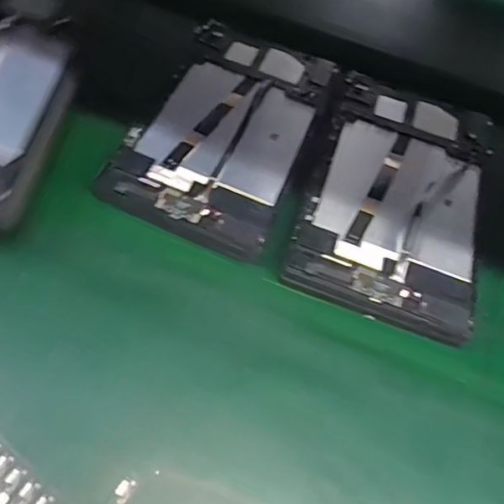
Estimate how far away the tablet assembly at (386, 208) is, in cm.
48.6
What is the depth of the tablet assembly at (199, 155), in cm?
51.6
